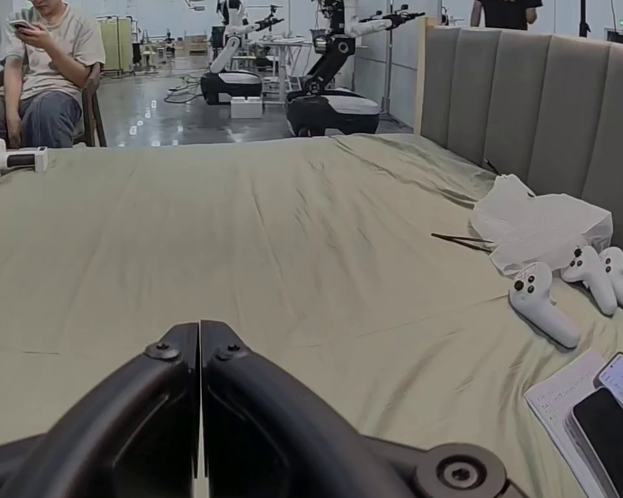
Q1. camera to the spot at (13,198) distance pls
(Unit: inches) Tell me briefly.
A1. About 23.0 in from the camera.

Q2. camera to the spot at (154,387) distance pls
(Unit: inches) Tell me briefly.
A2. About 2.9 in from the camera.

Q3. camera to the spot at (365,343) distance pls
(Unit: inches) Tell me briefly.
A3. About 16.1 in from the camera.

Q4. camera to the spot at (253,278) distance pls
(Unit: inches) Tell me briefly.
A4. About 19.3 in from the camera.

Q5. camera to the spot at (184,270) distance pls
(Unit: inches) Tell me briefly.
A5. About 19.0 in from the camera.

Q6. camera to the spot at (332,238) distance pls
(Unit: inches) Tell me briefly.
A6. About 23.3 in from the camera.

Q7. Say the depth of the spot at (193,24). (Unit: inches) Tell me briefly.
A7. That's 240.5 in.

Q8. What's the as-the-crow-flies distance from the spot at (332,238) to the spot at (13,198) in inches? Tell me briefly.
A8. Somewhere around 25.5 in.

